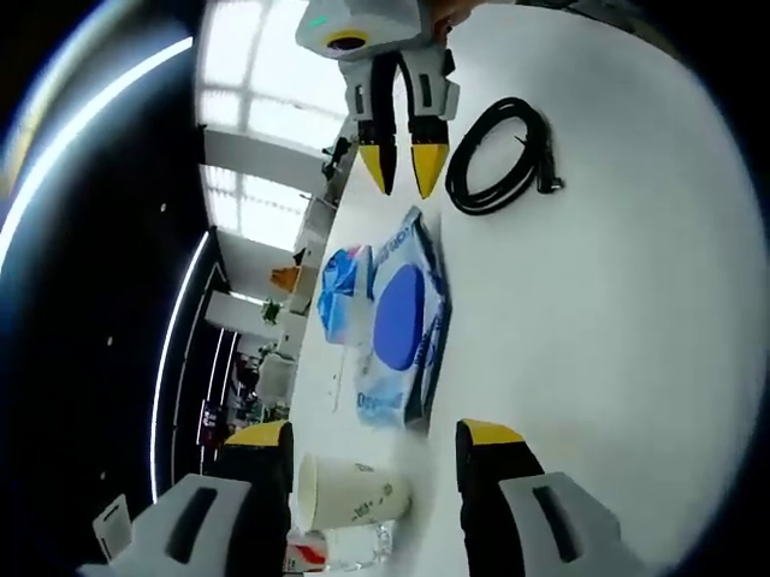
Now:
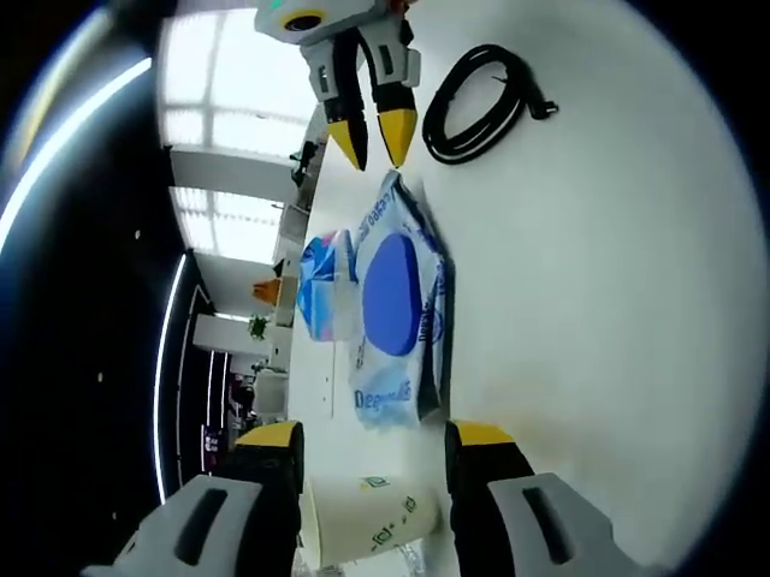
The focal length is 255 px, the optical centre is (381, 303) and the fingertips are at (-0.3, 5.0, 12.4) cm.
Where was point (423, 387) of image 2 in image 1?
[411, 400]
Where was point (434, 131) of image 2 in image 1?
[457, 180]
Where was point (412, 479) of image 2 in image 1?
[394, 469]
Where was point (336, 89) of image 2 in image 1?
[371, 112]
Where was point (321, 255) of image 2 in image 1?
[344, 268]
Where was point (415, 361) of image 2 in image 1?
[409, 379]
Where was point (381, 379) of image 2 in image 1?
[381, 386]
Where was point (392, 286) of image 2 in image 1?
[401, 312]
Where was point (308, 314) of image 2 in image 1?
[326, 319]
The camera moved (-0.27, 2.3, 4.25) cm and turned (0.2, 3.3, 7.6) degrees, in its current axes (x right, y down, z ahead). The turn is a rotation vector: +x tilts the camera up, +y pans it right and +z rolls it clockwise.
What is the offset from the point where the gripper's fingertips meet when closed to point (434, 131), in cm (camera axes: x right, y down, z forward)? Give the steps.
In image 1: (457, 180)
Lens distortion: too large to triangulate
Estimated depth ≈ 19.9 cm
Right of the camera ≈ 5.1 cm
Down from the camera ≈ -16.4 cm
Offset = (right, down, depth) − fingertips = (5.1, -16.4, 19.9) − (-0.3, 5.0, 12.4) = (5.4, -21.4, 7.5) cm
Between the fingers? no
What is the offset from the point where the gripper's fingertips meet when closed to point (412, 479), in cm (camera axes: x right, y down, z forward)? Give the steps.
In image 1: (394, 469)
Lens distortion: too large to triangulate
Estimated depth ≈ 16.6 cm
Right of the camera ≈ 2.4 cm
Down from the camera ≈ 14.0 cm
Offset = (right, down, depth) − fingertips = (2.4, 14.0, 16.6) − (-0.3, 5.0, 12.4) = (2.7, 9.0, 4.2) cm
Between the fingers? no
